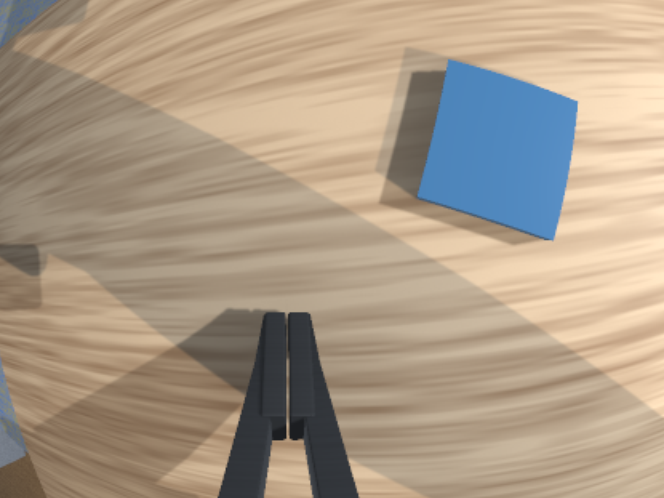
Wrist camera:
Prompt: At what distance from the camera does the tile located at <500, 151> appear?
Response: 10.7 cm

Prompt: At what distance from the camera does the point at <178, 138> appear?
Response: 14.0 cm

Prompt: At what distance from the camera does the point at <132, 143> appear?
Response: 14.5 cm

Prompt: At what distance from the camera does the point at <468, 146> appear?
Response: 10.9 cm

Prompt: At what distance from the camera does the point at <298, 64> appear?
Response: 12.7 cm

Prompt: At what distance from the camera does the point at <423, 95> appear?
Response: 11.9 cm

